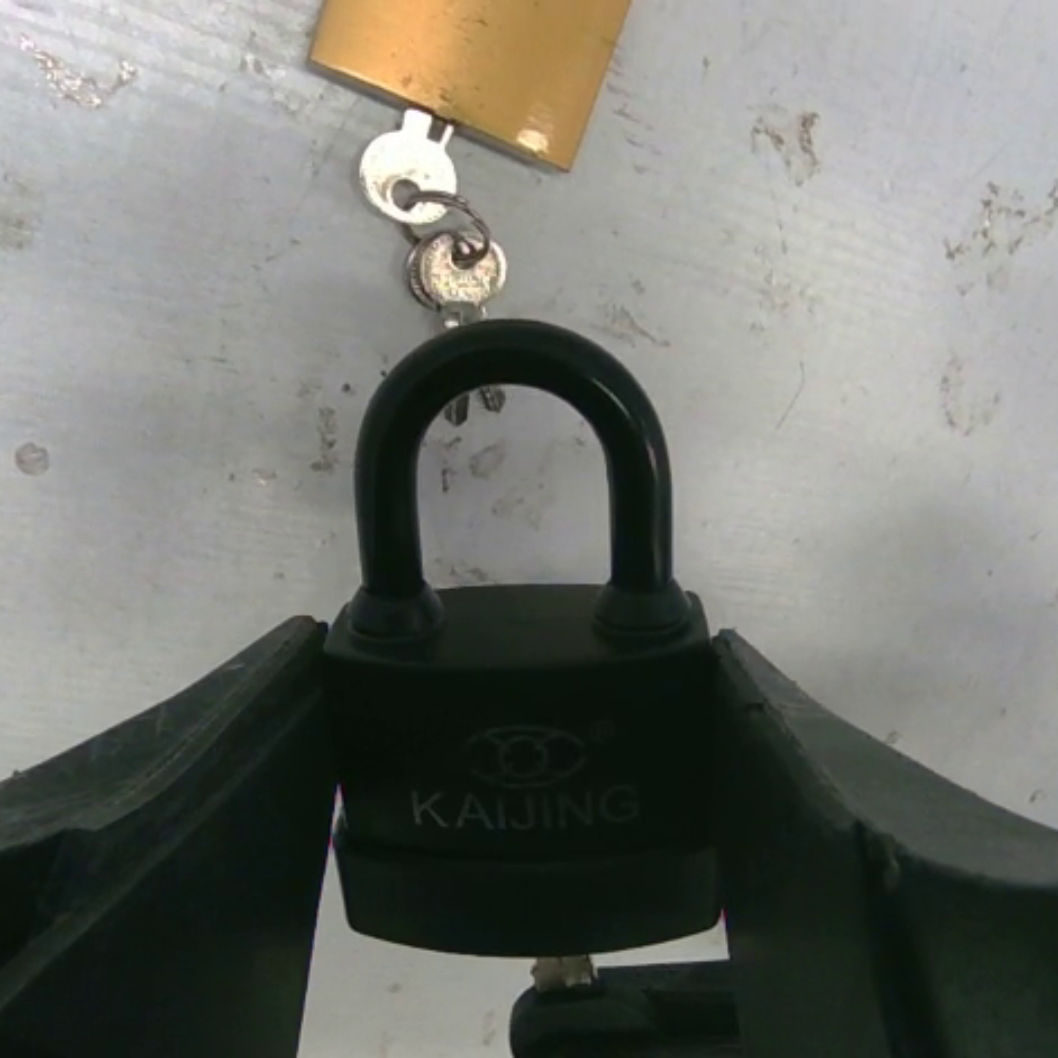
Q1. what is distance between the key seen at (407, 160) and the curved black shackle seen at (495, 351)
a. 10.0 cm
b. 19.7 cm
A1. a

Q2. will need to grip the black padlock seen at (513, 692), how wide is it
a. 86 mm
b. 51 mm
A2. b

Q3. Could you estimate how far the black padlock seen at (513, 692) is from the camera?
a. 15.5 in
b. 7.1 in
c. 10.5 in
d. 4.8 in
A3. d

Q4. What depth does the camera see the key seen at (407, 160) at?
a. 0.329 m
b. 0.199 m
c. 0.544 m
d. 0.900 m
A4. b

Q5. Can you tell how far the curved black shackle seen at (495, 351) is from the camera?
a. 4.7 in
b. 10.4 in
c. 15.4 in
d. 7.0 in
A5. a

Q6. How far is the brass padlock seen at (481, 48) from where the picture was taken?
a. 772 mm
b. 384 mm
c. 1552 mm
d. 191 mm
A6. d

